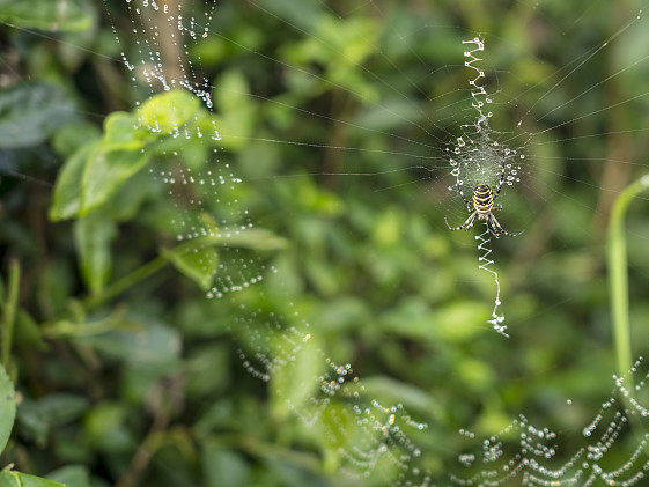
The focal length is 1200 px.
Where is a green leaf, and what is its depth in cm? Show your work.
Position in the image: (141, 344)
Edges: (83, 338), (182, 347)
Span in pixels = sqrt((182 - 83)^2 + (347 - 338)^2) = 99 px
Actual span ≈ 3.3 cm
Depth = focal length * actual span / span in pixels = 1200 * 3.3 / 99 = 40.0 cm
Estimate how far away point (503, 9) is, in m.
0.512
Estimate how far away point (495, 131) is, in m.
0.519
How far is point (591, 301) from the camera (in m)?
0.539
